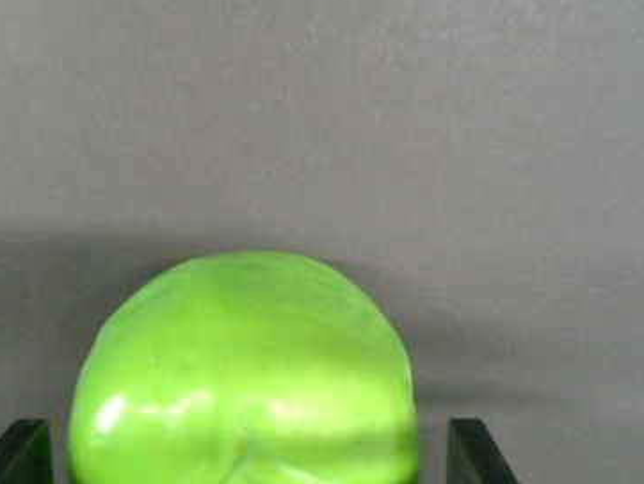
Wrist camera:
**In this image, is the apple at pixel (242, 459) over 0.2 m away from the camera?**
Nope.

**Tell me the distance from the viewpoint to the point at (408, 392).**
About 0.144 m from the camera.

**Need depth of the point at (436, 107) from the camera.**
Depth: 0.183 m.

